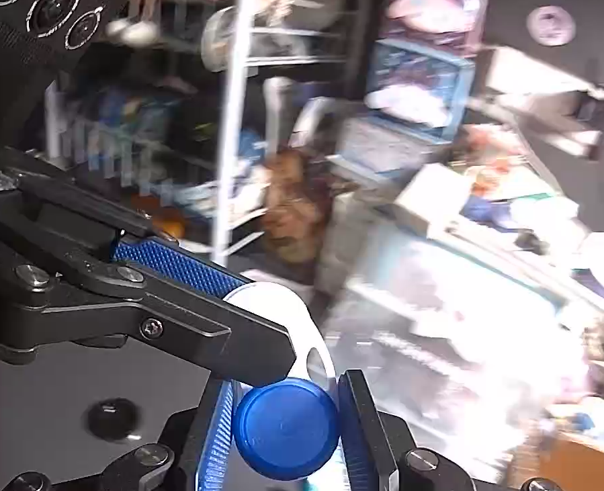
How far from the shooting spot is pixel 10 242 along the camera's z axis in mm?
71

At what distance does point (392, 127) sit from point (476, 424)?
29.7 cm

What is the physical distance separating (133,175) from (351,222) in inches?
10.72

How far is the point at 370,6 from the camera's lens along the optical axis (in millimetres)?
488

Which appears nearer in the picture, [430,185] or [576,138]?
[430,185]

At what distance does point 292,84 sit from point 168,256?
1.410ft

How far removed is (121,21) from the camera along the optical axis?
34.5 cm

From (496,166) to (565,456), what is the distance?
0.304m

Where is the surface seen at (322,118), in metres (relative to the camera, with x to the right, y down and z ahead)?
(0.026, -0.153, 0.482)

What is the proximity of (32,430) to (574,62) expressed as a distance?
68.1cm

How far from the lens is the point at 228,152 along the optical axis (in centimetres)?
37.6

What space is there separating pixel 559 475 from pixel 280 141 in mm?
421

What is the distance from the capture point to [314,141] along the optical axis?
48.1cm

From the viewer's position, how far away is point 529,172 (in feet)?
1.472

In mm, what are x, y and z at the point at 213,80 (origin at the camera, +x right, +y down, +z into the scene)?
(-108, -208, 484)

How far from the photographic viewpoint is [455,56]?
0.349m

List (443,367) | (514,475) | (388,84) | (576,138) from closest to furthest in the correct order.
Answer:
(514,475), (443,367), (388,84), (576,138)

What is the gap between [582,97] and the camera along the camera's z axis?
39.9 centimetres

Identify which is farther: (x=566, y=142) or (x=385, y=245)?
(x=566, y=142)

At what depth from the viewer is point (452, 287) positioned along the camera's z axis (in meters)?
0.362

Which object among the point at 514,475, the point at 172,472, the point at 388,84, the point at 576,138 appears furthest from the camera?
the point at 576,138

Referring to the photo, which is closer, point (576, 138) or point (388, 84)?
point (388, 84)

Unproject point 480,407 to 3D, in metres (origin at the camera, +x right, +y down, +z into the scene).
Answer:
(0.165, 0.145, 0.334)
